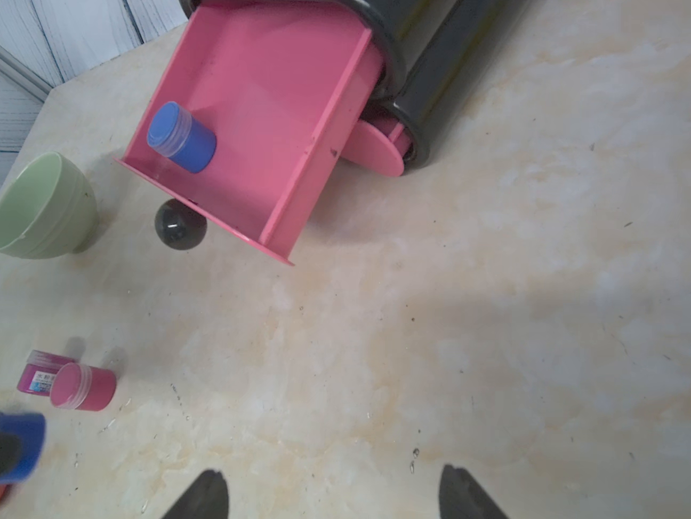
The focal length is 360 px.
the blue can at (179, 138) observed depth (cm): 23.1
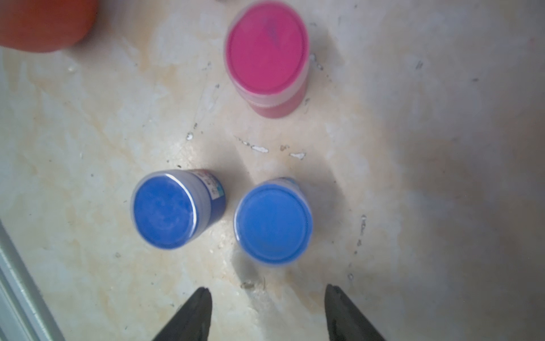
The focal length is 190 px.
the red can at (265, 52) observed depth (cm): 7.1
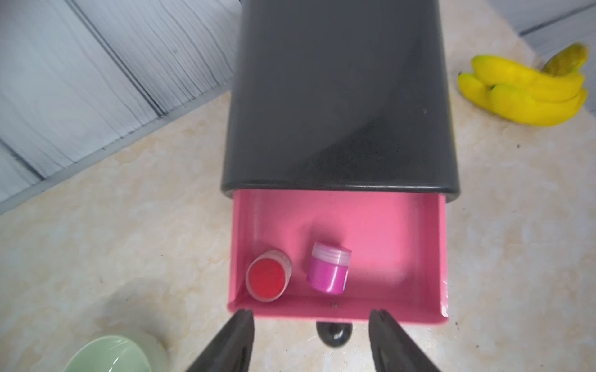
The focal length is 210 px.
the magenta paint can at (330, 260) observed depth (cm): 16.4
